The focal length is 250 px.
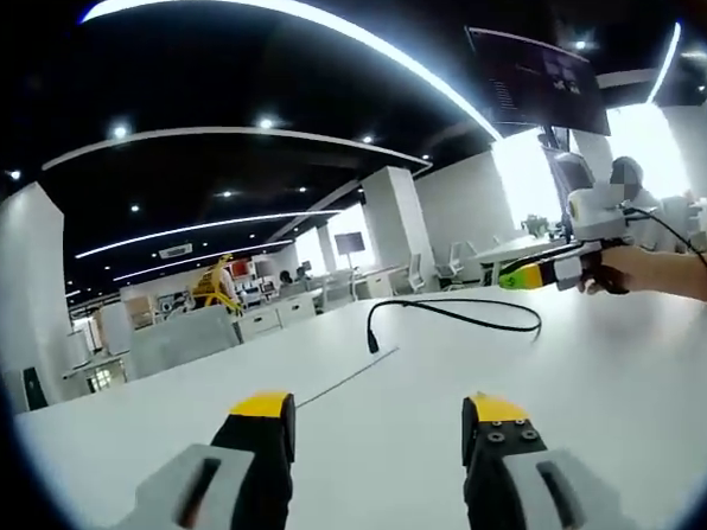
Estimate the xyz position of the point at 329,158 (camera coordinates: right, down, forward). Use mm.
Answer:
(-427, -1784, 3918)

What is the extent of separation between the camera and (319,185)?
194.04 inches

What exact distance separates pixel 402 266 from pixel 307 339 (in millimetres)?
3485

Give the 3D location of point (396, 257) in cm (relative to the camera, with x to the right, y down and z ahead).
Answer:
(78.7, -13.1, 451.5)

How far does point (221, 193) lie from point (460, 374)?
4.584 metres

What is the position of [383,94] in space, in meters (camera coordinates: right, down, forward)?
(0.318, -2.064, 2.495)

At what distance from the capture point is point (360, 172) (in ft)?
15.623

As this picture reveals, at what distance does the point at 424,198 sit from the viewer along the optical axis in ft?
17.784

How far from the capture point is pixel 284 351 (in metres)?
0.608

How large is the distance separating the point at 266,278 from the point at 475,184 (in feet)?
16.092

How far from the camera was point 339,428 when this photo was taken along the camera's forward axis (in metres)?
0.231

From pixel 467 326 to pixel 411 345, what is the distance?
0.119 meters

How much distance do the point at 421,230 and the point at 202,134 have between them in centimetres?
392.5

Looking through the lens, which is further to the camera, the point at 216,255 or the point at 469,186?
the point at 216,255

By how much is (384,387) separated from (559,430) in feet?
0.751

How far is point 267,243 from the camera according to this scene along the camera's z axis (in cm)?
595.0

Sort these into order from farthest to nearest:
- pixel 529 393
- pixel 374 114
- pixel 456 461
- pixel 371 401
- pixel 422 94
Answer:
1. pixel 374 114
2. pixel 422 94
3. pixel 371 401
4. pixel 529 393
5. pixel 456 461

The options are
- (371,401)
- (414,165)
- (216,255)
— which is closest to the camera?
(371,401)

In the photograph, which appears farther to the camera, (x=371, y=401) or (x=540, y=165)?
(x=540, y=165)

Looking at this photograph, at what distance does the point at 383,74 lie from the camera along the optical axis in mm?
2130

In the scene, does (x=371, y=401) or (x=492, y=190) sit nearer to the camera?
(x=371, y=401)

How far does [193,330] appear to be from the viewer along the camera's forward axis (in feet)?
2.522

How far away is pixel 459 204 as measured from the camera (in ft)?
15.649
